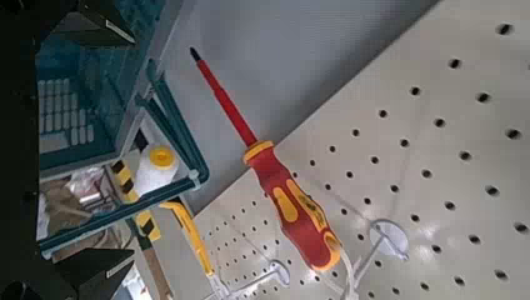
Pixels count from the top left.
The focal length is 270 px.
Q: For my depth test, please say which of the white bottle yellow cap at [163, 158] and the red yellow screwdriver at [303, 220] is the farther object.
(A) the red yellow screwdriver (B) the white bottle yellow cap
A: (B) the white bottle yellow cap
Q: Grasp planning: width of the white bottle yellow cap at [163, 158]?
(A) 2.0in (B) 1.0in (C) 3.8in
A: (B) 1.0in
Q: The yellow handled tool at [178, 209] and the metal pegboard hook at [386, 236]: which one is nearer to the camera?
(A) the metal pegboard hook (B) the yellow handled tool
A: (A) the metal pegboard hook
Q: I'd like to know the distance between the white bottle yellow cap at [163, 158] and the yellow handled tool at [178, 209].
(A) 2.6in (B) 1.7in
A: (A) 2.6in
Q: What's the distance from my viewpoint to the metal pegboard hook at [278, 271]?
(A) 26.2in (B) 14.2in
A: (B) 14.2in
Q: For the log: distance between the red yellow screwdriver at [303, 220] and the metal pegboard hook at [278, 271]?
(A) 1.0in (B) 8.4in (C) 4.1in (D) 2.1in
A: (B) 8.4in
